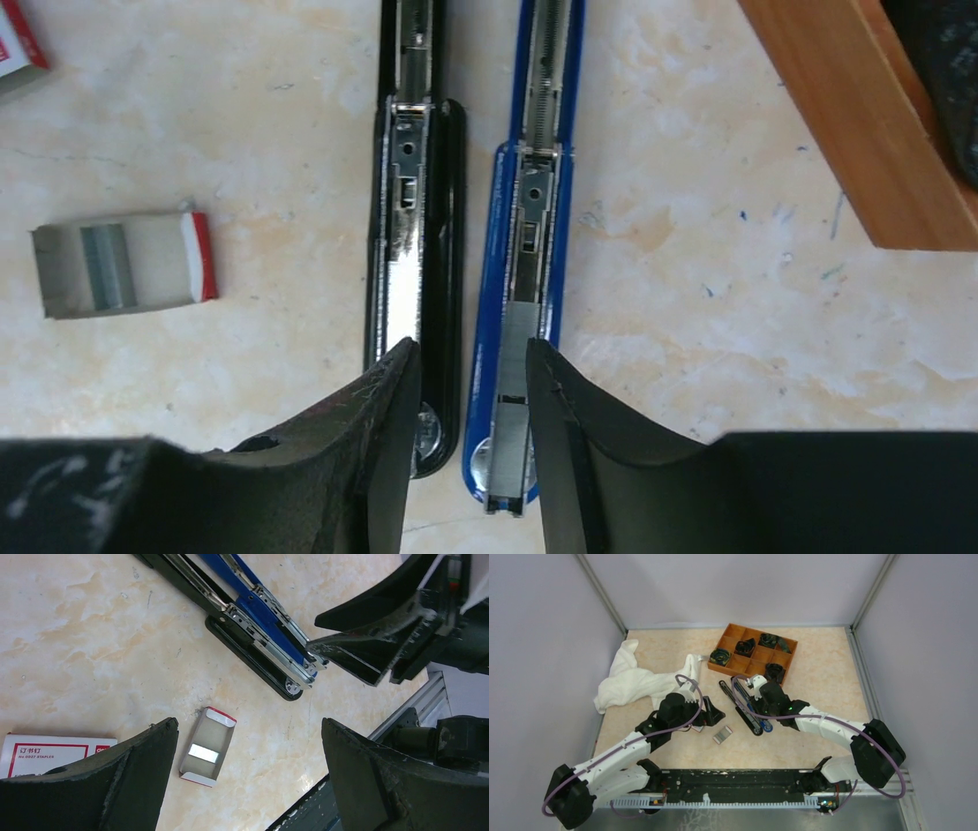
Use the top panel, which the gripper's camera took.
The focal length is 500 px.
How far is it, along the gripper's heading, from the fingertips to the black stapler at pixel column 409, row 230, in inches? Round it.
2 inches.
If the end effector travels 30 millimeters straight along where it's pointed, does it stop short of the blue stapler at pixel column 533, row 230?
Yep.
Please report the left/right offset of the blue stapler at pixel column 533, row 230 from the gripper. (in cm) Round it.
2 centimeters to the right.
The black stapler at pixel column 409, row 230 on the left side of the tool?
Yep.
